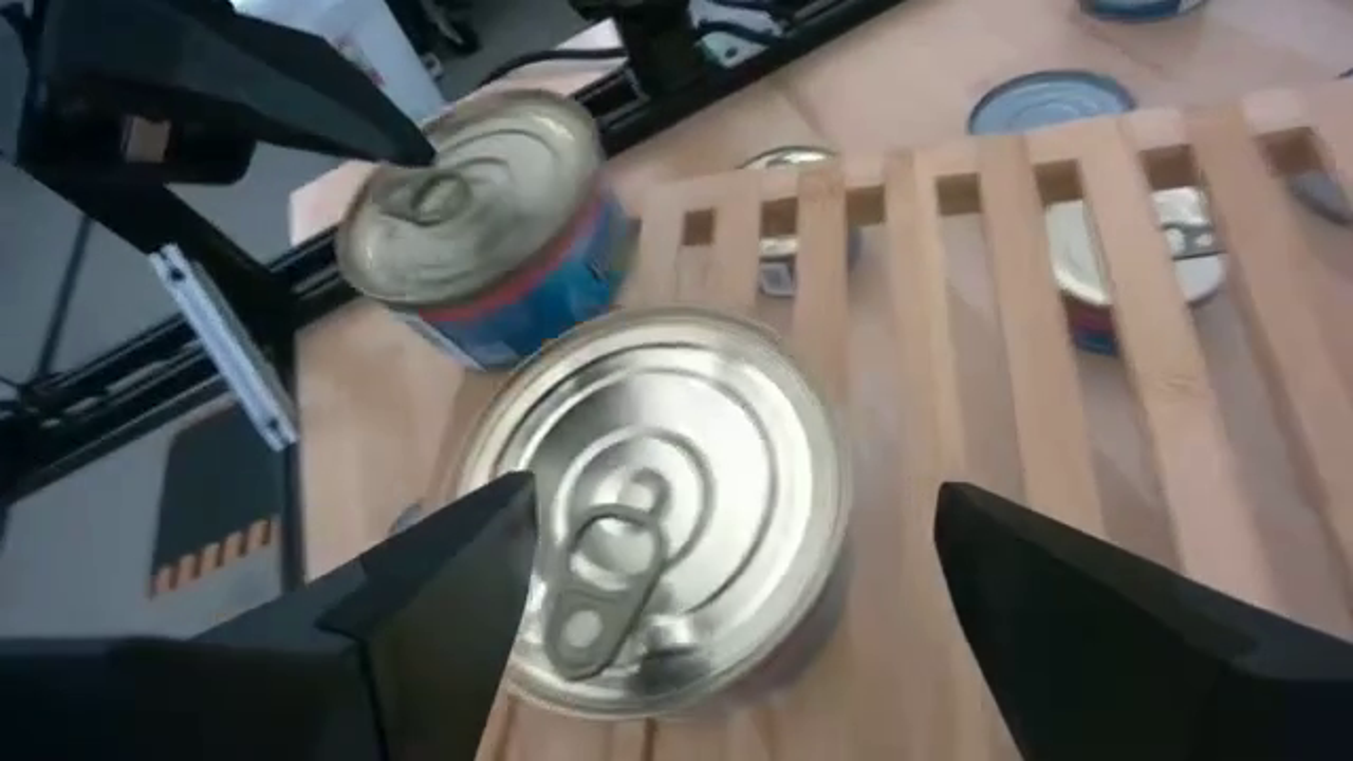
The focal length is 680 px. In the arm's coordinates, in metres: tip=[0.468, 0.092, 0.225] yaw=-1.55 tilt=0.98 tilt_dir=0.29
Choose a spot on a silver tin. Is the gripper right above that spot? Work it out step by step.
Silver tin: at (666, 508)
Where the gripper would land: (780, 539)
Gap right in the image ≈ -0.022 m
Gap up in the image ≈ 0.008 m
Image right, in the arm's axes = (cos(yaw), sin(yaw)) = (cos(-1.55), sin(-1.55)) = (0.021, -1.000)
Image up, in the arm's axes = (-sin(yaw), cos(yaw)) = (1.000, 0.021)
Move = gap right × image right + gap up × image up = -0.022 × (0.021, -1.000) + 0.008 × (1.000, 0.021) = (0.008, 0.022) m
New position = tip + move = (0.468, 0.092) + (0.008, 0.022) = (0.476, 0.114) m
Length of the move = √(0.008² + 0.022²) = 0.023 m
Lined up (within 0.02 m)? 0.023 ≥ 0.02, so no
